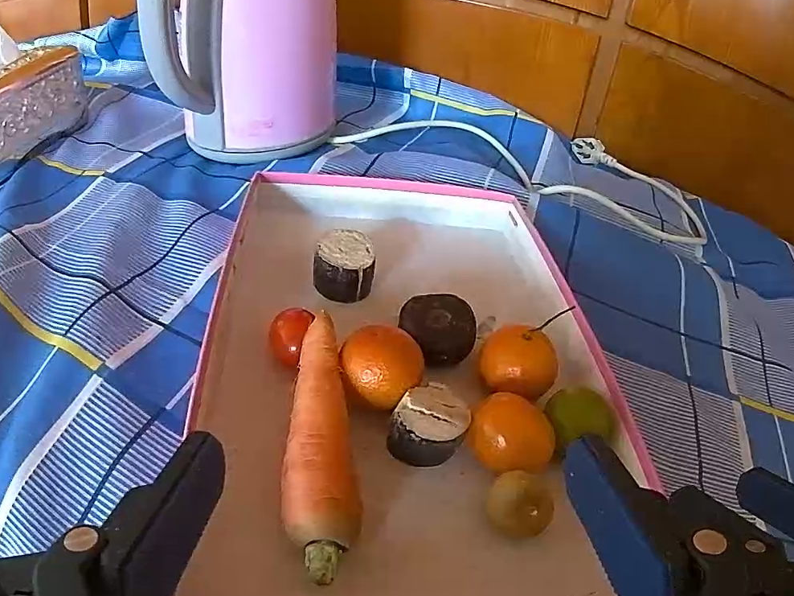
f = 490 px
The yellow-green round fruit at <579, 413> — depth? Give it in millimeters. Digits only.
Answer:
205
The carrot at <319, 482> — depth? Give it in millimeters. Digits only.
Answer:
163
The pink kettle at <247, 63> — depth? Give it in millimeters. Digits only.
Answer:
341
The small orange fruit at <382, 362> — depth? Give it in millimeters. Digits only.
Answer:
206
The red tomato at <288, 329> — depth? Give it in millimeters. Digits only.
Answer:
224
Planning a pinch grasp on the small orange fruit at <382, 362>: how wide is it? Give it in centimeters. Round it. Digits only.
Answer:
3
